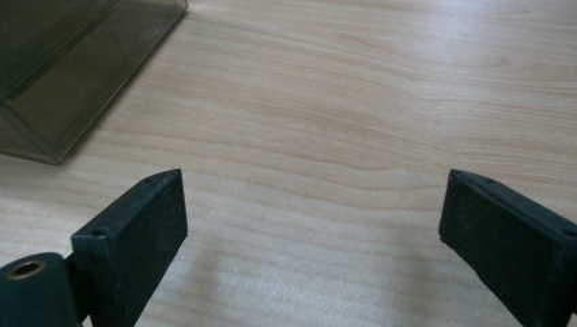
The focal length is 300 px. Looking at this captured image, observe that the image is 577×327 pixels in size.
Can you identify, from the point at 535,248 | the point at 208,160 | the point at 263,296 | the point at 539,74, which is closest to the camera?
the point at 535,248

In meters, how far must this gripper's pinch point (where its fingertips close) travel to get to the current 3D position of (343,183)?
0.019

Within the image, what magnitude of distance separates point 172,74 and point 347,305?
5.65 inches

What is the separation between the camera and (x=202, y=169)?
128mm

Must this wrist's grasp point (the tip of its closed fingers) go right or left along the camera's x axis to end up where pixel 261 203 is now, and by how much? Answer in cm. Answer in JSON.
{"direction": "left", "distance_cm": 1.9}

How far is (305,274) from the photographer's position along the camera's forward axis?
103 mm

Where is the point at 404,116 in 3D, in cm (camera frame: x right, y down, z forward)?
(5.8, -2.3, 14.6)

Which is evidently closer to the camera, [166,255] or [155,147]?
[166,255]

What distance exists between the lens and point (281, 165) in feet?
0.424

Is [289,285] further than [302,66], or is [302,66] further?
[302,66]

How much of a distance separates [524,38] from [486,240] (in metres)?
0.176

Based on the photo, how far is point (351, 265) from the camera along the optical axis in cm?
10.5

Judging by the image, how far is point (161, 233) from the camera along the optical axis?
0.076 m

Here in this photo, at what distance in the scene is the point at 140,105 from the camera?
0.149m

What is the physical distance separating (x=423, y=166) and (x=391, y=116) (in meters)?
0.031

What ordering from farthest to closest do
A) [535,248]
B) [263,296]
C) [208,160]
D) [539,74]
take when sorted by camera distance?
[539,74] > [208,160] > [263,296] > [535,248]

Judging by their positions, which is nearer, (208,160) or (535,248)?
(535,248)

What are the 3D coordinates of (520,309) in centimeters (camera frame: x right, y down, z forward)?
(5.2, 3.3, 6.5)

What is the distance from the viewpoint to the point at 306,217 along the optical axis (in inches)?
4.54

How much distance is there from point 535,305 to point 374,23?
0.586 feet

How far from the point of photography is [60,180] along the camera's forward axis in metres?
0.124

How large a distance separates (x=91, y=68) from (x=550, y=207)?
7.99 inches

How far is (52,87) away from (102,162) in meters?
0.034

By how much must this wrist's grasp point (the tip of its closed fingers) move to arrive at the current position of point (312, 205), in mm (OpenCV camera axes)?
(1, 10, 6)

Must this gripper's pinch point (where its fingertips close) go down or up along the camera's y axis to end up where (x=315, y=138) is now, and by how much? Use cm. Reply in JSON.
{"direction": "up", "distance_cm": 1.8}

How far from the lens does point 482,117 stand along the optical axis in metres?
0.146

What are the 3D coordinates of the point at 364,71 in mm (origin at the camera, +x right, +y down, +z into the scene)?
(43, -51, 165)
